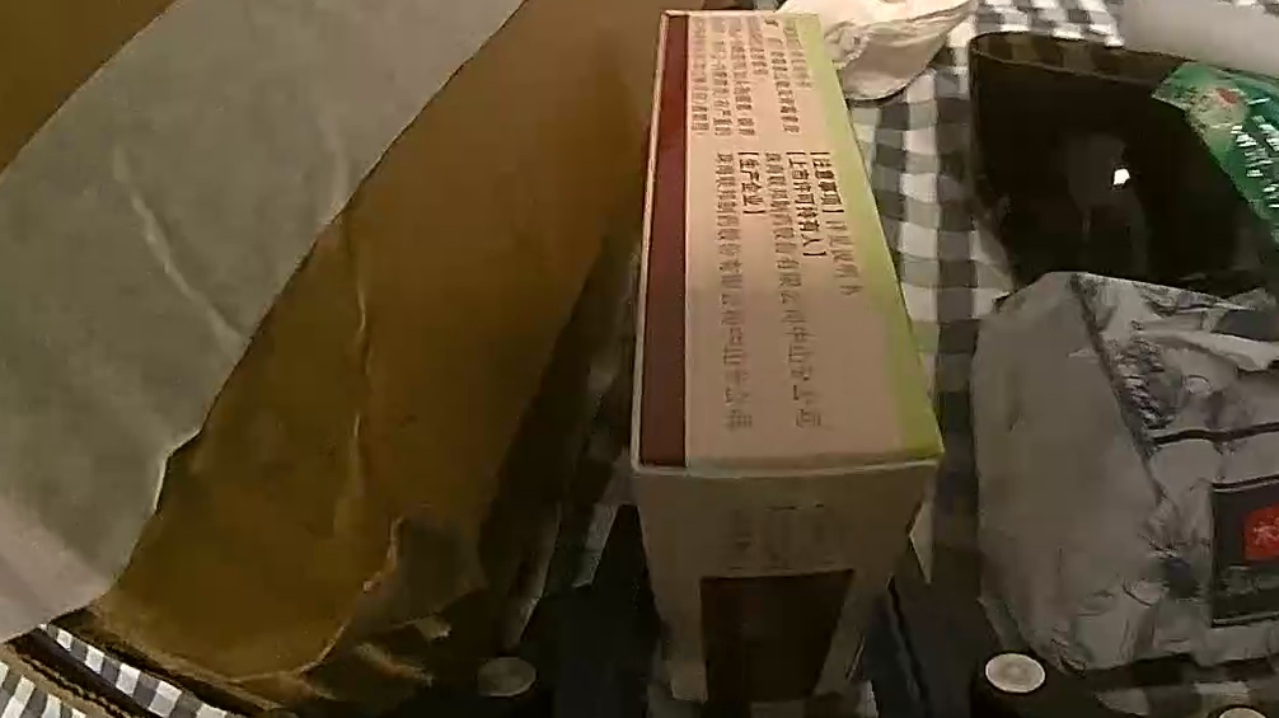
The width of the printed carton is 3 cm.
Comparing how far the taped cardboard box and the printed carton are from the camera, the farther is the printed carton.
